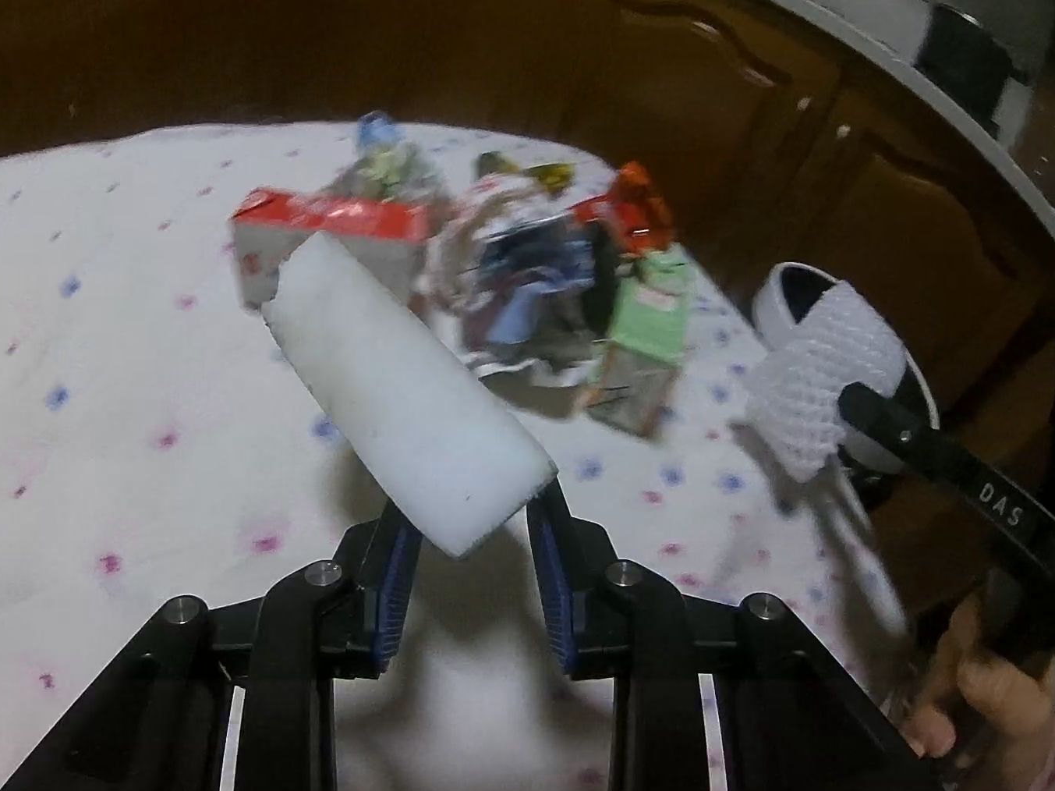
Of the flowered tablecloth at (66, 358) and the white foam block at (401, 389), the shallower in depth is the white foam block.
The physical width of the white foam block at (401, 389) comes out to 3 cm.
